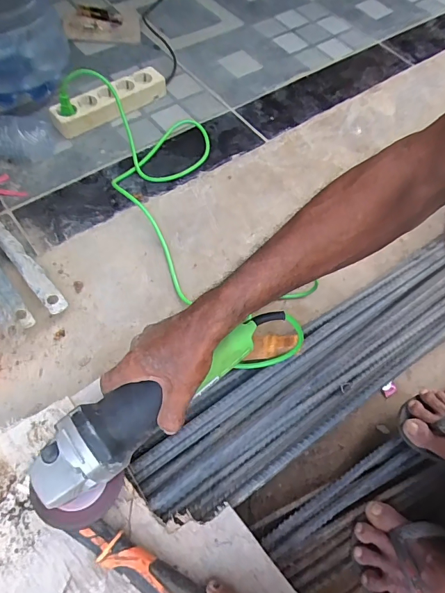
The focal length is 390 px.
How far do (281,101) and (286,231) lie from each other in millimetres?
669

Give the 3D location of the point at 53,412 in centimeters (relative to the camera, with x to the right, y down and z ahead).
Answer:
(-20.5, 14.2, 47.1)

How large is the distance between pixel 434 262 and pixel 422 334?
12.5cm

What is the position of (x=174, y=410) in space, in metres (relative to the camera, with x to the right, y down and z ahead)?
(-0.045, 0.108, 0.369)

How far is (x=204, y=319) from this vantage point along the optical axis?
35.7 cm

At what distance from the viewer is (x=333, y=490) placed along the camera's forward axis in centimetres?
52.8

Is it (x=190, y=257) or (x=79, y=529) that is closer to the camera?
(x=79, y=529)

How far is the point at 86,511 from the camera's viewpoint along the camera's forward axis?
41.1 centimetres

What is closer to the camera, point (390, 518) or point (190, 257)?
point (390, 518)

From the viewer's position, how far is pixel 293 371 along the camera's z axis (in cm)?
56.0

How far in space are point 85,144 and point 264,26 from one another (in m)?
0.664

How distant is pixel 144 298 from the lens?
0.639m

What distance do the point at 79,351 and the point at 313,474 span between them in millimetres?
403

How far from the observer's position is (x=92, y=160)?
2.390 ft

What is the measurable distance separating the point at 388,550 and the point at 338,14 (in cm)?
137.5

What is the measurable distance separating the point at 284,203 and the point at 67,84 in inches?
19.61

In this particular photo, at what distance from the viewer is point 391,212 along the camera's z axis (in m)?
0.340

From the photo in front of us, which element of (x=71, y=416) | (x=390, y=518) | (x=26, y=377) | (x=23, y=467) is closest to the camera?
(x=71, y=416)

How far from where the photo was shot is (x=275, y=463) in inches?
19.29

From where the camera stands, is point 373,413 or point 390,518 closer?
point 390,518

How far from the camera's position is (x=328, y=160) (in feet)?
2.715

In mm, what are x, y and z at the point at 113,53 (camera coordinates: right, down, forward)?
(-252, -563, 898)

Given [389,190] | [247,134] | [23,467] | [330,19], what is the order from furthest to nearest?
[330,19] → [247,134] → [23,467] → [389,190]
